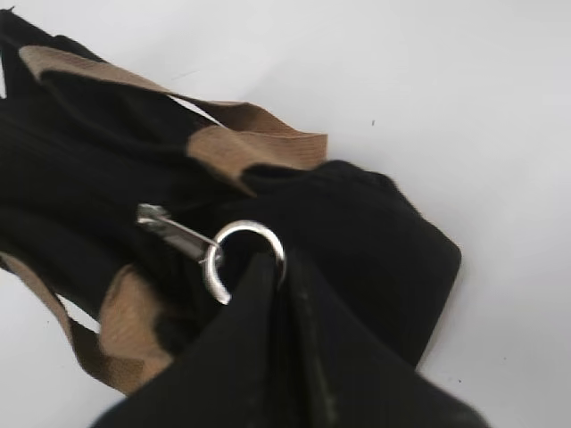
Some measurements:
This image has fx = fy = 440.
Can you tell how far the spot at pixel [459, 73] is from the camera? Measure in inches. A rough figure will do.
12 inches
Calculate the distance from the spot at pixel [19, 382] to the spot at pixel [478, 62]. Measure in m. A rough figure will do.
0.45 metres
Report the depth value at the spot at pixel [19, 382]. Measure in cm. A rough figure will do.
37 centimetres
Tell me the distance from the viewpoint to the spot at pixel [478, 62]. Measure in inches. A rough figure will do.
12 inches
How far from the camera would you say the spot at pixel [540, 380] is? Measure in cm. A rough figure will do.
24 centimetres
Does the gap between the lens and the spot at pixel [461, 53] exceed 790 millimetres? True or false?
false
